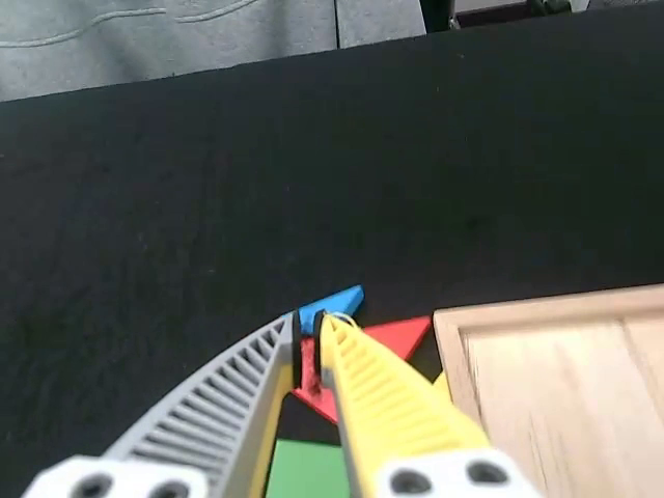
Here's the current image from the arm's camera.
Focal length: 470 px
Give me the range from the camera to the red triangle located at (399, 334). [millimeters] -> Approximately 232 millimeters.
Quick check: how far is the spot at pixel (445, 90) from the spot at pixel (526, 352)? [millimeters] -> Close to 197 millimeters.
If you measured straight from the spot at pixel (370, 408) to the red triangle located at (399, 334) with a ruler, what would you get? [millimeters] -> Just about 142 millimeters.
